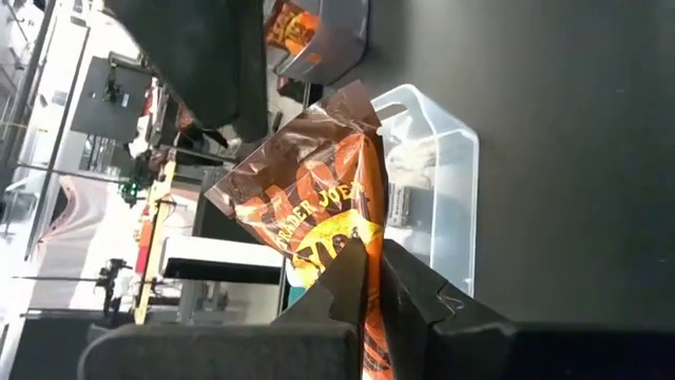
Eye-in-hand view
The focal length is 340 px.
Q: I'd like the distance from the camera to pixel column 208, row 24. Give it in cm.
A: 7.8 centimeters.
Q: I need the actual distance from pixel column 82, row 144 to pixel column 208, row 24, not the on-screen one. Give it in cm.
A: 459.8 centimeters.
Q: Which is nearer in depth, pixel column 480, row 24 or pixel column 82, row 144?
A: Pixel column 480, row 24.
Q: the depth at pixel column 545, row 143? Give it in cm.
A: 25.2 centimeters.
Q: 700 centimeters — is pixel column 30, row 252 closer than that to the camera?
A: Yes.
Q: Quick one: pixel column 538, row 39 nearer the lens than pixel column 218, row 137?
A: Yes.
